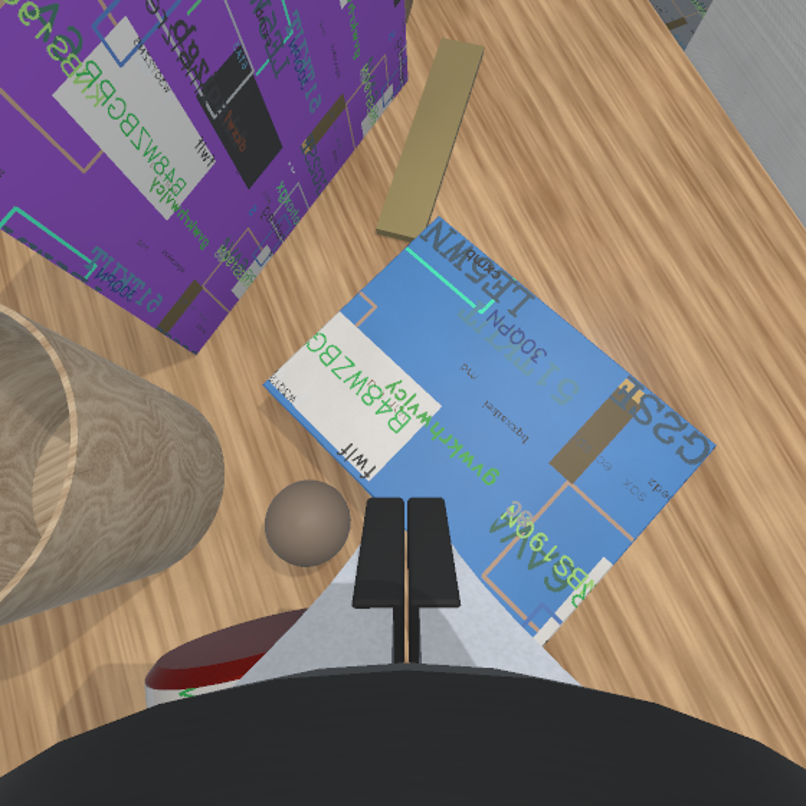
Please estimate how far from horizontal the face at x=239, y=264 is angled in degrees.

90°

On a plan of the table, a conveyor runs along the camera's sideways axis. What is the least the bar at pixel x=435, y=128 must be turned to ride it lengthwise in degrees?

73°

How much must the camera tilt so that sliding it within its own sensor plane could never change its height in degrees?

13°

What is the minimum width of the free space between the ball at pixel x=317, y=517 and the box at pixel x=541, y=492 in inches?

0.4 in

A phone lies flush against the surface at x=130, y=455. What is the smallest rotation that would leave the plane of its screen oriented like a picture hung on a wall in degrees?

2°

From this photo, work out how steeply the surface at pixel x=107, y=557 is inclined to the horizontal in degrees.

87°

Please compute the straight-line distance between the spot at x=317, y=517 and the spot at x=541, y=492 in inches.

4.0 in

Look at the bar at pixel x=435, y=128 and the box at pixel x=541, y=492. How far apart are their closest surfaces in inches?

0.2 in

